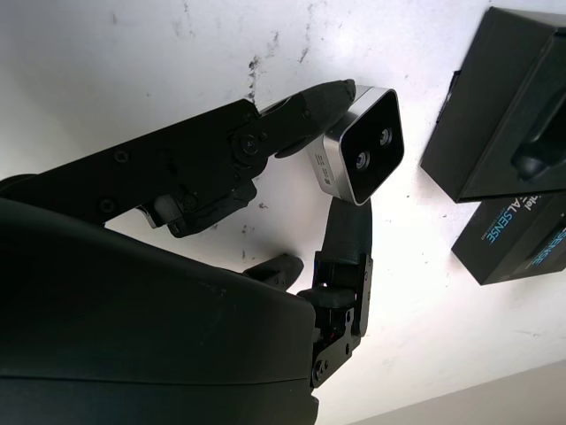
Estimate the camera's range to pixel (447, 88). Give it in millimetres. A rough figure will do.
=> Maybe 184 mm.
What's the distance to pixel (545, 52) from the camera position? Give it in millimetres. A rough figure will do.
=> The depth is 140 mm.
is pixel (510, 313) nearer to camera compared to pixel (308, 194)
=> no
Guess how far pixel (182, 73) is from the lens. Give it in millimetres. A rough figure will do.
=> Maybe 146 mm.
